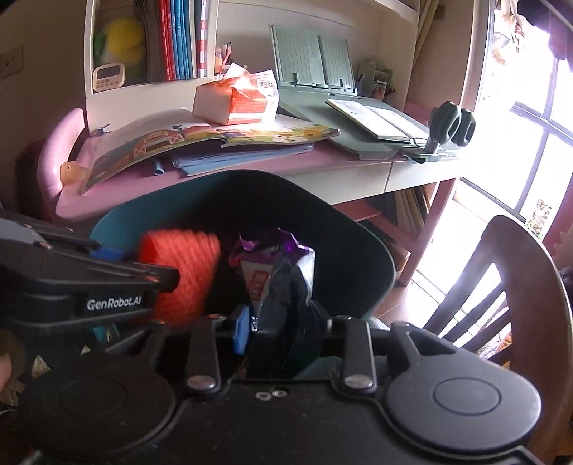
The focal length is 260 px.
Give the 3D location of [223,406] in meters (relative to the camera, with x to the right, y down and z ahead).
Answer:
(-0.012, 0.035, 0.049)

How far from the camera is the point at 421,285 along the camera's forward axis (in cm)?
121.5

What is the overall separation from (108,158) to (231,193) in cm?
19.0

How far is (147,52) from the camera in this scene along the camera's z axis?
43.3cm

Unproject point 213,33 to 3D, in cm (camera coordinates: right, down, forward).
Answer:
(-15.9, -49.2, 46.0)

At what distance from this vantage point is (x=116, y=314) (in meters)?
0.101

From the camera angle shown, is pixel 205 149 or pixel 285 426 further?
pixel 205 149

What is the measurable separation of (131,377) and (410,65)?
1.219 m

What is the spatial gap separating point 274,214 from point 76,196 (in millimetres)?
246

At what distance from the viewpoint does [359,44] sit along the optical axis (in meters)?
0.825

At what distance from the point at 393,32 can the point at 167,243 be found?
3.991 ft

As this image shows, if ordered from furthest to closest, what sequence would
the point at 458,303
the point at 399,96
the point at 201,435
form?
the point at 399,96, the point at 458,303, the point at 201,435

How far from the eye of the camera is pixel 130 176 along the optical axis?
0.913ft

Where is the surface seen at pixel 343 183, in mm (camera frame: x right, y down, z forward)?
(107, -103, 435)

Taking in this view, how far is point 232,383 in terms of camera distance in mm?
57

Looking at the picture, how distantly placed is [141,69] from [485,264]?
77.5 centimetres

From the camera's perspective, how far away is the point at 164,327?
0.271ft

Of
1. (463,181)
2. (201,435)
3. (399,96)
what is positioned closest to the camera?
(201,435)

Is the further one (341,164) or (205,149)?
(341,164)

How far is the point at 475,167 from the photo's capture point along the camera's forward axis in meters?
1.966

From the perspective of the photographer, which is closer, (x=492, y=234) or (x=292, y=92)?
(x=492, y=234)

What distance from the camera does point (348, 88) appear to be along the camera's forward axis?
761 mm

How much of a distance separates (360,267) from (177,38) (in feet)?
1.912
